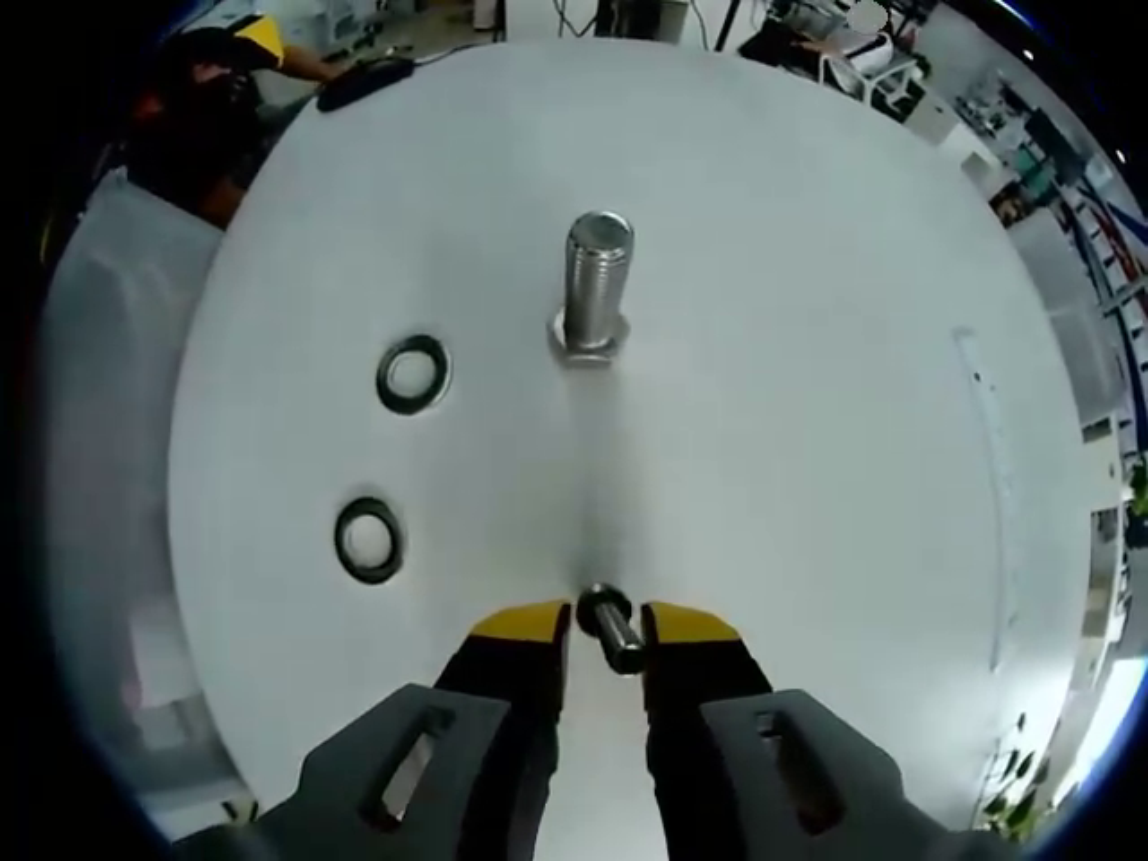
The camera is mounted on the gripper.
[request] How much jaw opening does the large bolt require in millimeters? Digits only.
[reply] 19
